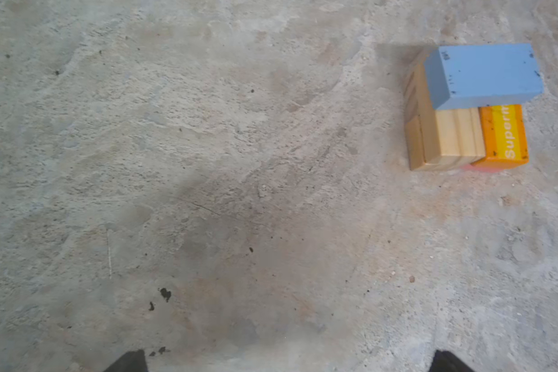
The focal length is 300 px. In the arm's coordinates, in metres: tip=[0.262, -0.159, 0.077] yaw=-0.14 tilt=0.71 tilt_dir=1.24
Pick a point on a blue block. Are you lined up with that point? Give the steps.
Blue block: pixel (483, 74)
Spot straight below the gripper: (263, 327)
Error right in the picture: about 0.114 m
Error up in the picture: about 0.125 m
Picture right, in the arm's axes = (cos(yaw), sin(yaw)) = (cos(-0.14), sin(-0.14)) = (0.990, -0.140)
Picture up, in the arm's axes = (-sin(yaw), cos(yaw)) = (0.140, 0.990)
Move = error right * picture right + error up * picture up = 0.114 * (0.990, -0.140) + 0.125 * (0.140, 0.990) = (0.130, 0.108) m
Goal = tip + move = (0.262, -0.159) + (0.130, 0.108) = (0.392, -0.051) m
Distance to move = sqrt(0.130^2 + 0.108^2) = 0.169 m
Lined up (within 0.02 m)? 0.169 >= 0.02, so no
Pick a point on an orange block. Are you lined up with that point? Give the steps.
Orange block: pixel (506, 135)
Spot straight below the gripper: (263, 327)
Error right in the picture: about 0.139 m
Error up in the picture: about 0.100 m
Picture right, in the arm's axes = (cos(yaw), sin(yaw)) = (cos(-0.14), sin(-0.14)) = (0.990, -0.140)
Picture up, in the arm's axes = (-sin(yaw), cos(yaw)) = (0.140, 0.990)
Move = error right * picture right + error up * picture up = 0.139 * (0.990, -0.140) + 0.100 * (0.140, 0.990) = (0.152, 0.080) m
Goal = tip + move = (0.262, -0.159) + (0.152, 0.080) = (0.414, -0.079) m
Distance to move = sqrt(0.152^2 + 0.080^2) = 0.172 m
Lined up (within 0.02 m)? 0.172 >= 0.02, so no
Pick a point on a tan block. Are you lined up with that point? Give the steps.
Tan block: pixel (450, 135)
Spot straight below the gripper: (263, 327)
Error right in the picture: about 0.102 m
Error up in the picture: about 0.097 m
Picture right, in the arm's axes = (cos(yaw), sin(yaw)) = (cos(-0.14), sin(-0.14)) = (0.990, -0.140)
Picture up, in the arm's axes = (-sin(yaw), cos(yaw)) = (0.140, 0.990)
Move = error right * picture right + error up * picture up = 0.102 * (0.990, -0.140) + 0.097 * (0.140, 0.990) = (0.115, 0.082) m
Goal = tip + move = (0.262, -0.159) + (0.115, 0.082) = (0.377, -0.077) m
Distance to move = sqrt(0.115^2 + 0.082^2) = 0.141 m
Lined up (within 0.02 m)? 0.141 >= 0.02, so no
